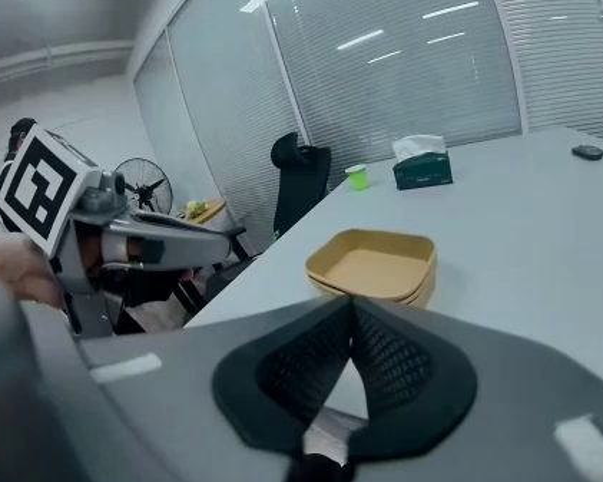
Q1. which one closer to camera, the surface at (390, 188) or the surface at (446, 300)?
(A) the surface at (390, 188)
(B) the surface at (446, 300)
A1. B

Q2. Please estimate how far the surface at (510, 181) lies from the surface at (192, 115).
(A) 217.9 cm
(B) 327.2 cm
A2. A

Q3. How far is it from the surface at (302, 240) over to the surface at (390, 188)?
(A) 47.6 cm
(B) 72.0 cm
(C) 31.4 cm
(D) 20.8 cm
A3. C

Q4. Need depth of the surface at (510, 181) from the camera.
(A) 59.3 cm
(B) 33.4 cm
A4. B

Q5. Need the farther of the surface at (192, 115) and the surface at (480, 185) from the camera.
(A) the surface at (192, 115)
(B) the surface at (480, 185)
A5. A

Q6. does the camera sit more than 30 cm from the surface at (302, 240)
(A) No
(B) Yes
A6. B

